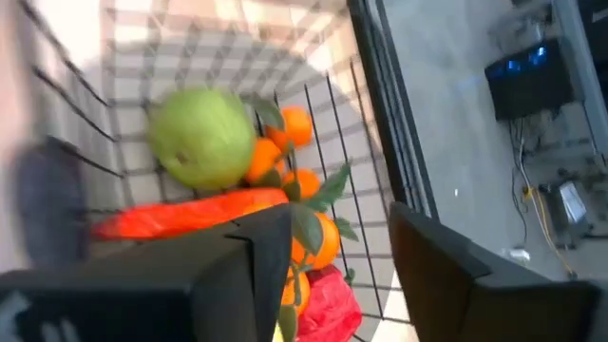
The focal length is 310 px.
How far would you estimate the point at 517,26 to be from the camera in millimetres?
2566

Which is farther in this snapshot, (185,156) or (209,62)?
(209,62)

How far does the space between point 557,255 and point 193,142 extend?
333.9cm

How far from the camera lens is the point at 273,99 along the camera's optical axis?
32.1 centimetres

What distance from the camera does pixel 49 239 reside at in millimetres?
190

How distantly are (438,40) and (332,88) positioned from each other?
7.185ft

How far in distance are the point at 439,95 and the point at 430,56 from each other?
276mm

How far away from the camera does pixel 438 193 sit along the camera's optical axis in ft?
6.232

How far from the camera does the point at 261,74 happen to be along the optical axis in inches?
12.59

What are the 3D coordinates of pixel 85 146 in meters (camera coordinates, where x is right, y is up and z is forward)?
(-0.162, 0.017, 0.226)

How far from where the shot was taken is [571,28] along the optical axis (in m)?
2.176

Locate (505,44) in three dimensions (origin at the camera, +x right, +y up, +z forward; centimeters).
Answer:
(174.9, 109.6, 265.0)

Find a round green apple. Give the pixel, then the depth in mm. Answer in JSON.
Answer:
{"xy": [200, 141], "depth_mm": 204}

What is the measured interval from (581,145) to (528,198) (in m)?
0.545

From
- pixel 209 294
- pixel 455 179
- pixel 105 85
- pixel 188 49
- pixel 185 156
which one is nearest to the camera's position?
pixel 209 294

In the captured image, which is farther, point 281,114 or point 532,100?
point 532,100

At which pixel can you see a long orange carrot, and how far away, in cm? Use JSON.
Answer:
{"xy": [180, 218], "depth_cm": 21.5}

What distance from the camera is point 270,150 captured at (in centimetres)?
27.1

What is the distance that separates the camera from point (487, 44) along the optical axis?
2597 millimetres
